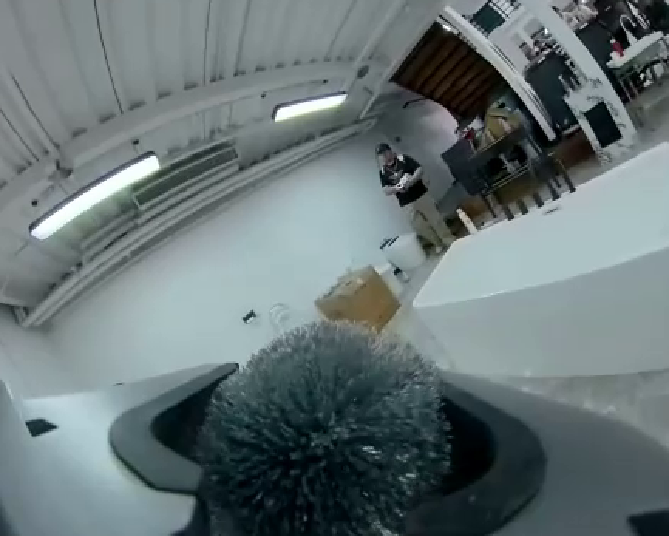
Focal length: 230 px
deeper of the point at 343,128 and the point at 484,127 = The point at 343,128.
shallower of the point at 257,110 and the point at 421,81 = The point at 257,110.
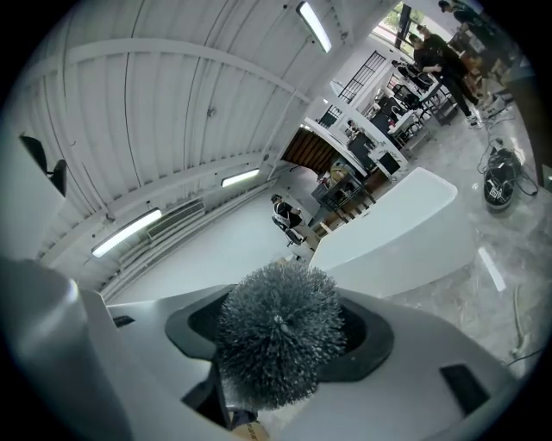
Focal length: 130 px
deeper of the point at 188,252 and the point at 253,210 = The point at 253,210.
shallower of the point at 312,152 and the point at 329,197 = The point at 329,197.
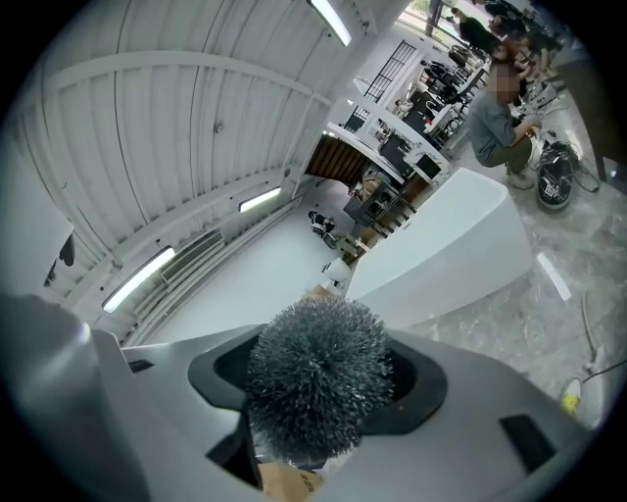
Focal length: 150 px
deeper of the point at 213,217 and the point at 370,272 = The point at 213,217.
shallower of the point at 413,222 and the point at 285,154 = The point at 413,222.
